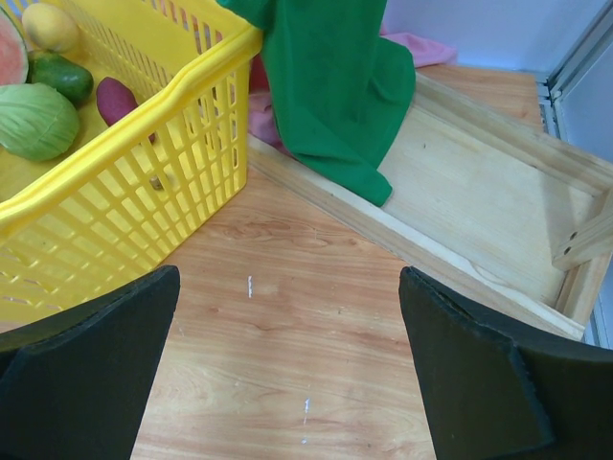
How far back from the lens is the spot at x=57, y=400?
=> It's roughly 3.0 in from the lens.
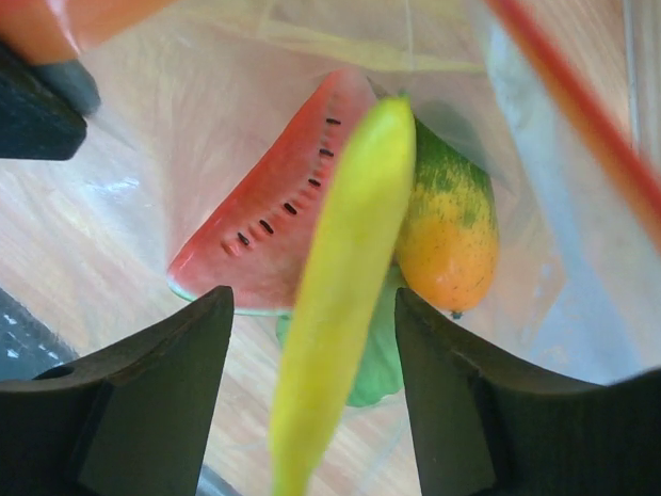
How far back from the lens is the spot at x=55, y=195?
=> It's roughly 11.0 in from the lens.
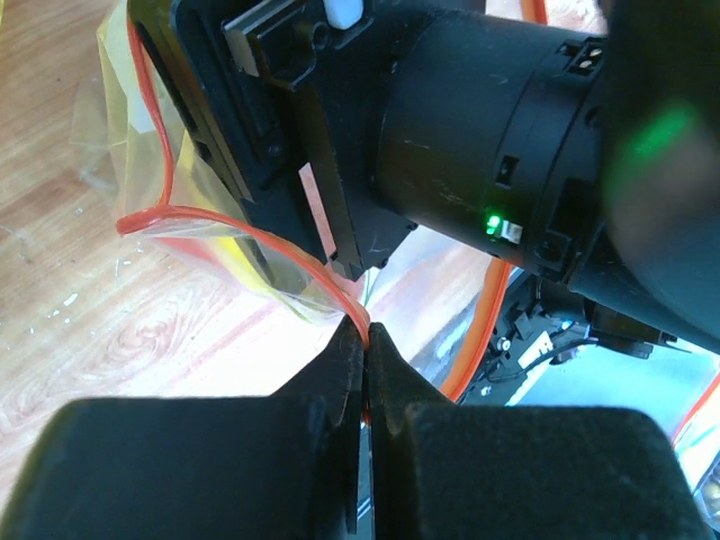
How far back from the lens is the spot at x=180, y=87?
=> It's roughly 3.7 in from the lens.
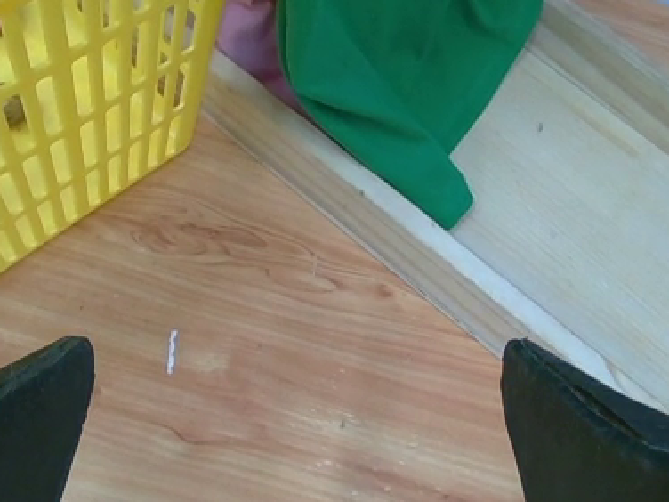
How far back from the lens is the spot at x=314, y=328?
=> It's roughly 16.6 in from the lens.
